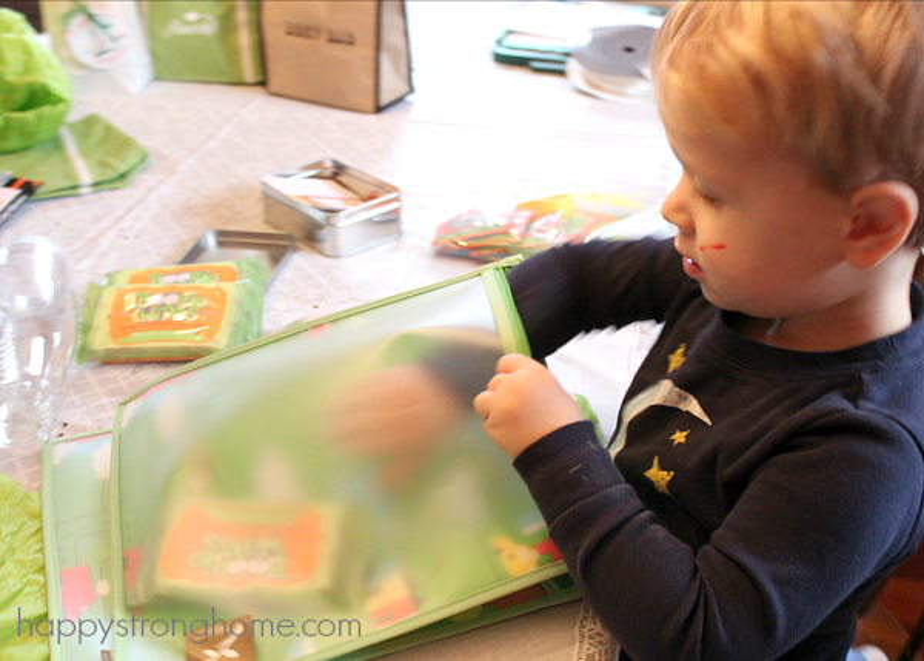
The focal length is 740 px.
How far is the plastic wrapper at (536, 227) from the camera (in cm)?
87.5
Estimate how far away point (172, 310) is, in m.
0.710
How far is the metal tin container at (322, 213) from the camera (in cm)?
87.5
